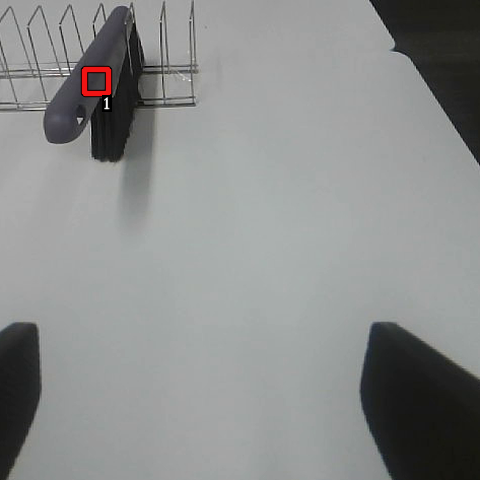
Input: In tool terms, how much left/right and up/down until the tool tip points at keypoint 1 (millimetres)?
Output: 86 mm left, 31 mm up.
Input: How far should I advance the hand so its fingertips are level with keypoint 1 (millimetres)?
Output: 370 mm.
